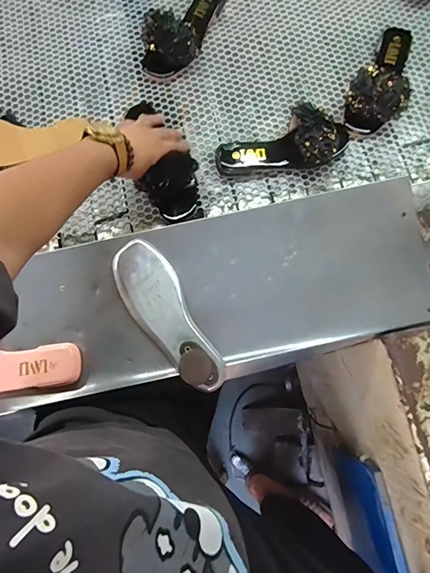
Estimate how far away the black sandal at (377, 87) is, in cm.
69.6
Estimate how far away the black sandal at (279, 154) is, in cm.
67.1
